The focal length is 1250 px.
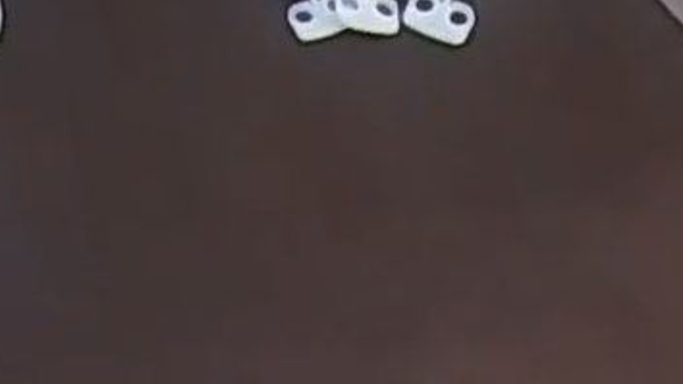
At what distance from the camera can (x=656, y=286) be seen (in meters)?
0.312

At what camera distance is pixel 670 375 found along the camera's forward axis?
302mm

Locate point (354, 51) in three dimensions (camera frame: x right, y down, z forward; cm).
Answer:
(0.3, -3.9, 34.7)

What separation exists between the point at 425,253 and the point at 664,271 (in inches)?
2.28

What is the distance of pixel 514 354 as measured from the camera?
0.307 m

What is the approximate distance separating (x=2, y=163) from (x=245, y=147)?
0.213 feet

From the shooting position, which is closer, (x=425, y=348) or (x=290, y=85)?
(x=425, y=348)

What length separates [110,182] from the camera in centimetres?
32.8

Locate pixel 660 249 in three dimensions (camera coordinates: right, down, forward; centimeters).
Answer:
(7.8, 1.4, 31.6)

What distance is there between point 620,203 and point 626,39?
0.051m

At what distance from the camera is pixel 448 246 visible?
0.321 meters

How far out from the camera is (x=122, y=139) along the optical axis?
1.095 feet

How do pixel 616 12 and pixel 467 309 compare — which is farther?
pixel 616 12

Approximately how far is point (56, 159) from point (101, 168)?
0.012 m

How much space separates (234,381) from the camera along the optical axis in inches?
12.06

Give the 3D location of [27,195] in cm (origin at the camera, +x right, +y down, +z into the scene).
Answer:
(-8.2, 0.1, 32.2)

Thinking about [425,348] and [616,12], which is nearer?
[425,348]

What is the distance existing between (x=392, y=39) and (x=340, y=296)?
3.04 inches

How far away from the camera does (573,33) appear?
0.350 meters

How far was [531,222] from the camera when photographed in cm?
32.2

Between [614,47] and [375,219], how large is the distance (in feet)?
0.269
